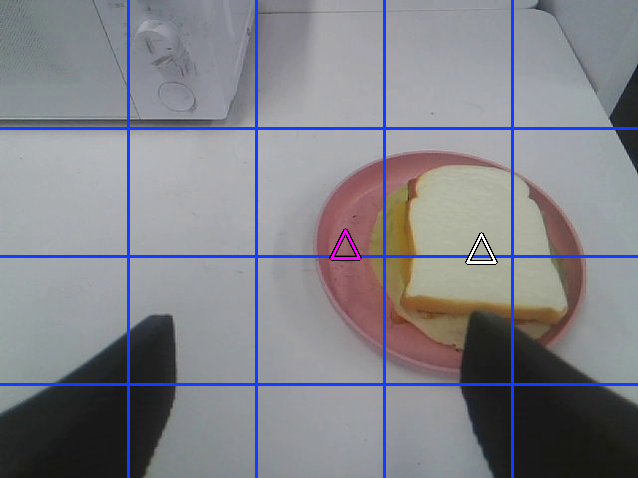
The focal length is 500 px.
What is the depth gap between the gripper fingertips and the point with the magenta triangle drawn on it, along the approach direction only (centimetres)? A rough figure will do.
Something like 29 cm.

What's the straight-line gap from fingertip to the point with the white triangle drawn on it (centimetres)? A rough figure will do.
Approximately 27 cm.

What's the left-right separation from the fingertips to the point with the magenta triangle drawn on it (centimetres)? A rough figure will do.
About 3 cm to the right, I think.

